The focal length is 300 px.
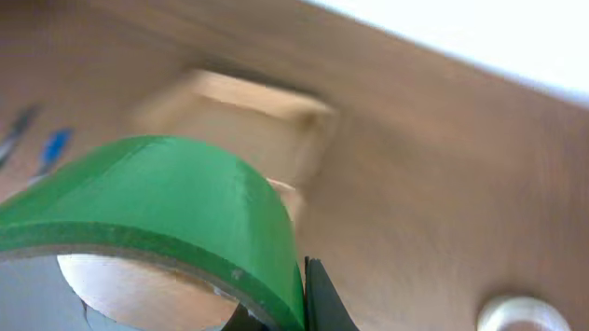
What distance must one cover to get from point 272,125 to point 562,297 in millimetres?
432

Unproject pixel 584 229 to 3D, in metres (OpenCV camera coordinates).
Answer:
(0.369, 0.082, 0.385)

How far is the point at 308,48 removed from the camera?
479mm

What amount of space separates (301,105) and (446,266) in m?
0.294

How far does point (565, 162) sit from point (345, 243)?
0.315m

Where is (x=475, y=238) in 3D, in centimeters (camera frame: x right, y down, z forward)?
(23.7, 9.5, 39.5)

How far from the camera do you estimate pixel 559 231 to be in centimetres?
38.7

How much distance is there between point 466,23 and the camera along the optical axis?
40.6cm

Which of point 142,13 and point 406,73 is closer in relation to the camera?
point 406,73

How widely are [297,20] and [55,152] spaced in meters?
0.448

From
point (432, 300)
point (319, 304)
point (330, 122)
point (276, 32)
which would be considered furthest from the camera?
point (276, 32)

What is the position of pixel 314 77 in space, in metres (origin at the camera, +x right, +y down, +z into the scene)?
(0.031, -0.135, 0.467)

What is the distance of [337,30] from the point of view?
1.578 ft

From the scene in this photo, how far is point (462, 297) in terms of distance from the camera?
15.00 inches

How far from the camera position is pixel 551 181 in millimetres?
401

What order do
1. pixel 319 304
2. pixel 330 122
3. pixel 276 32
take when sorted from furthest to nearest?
1. pixel 276 32
2. pixel 330 122
3. pixel 319 304

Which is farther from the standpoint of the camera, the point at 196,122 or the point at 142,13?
the point at 142,13

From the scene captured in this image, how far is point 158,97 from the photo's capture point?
19.13 inches

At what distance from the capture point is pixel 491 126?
1.391 feet

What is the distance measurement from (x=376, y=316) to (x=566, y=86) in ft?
1.354

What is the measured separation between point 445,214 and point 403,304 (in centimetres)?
13.0

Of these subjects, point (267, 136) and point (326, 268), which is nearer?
point (326, 268)

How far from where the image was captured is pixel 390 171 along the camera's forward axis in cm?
42.5
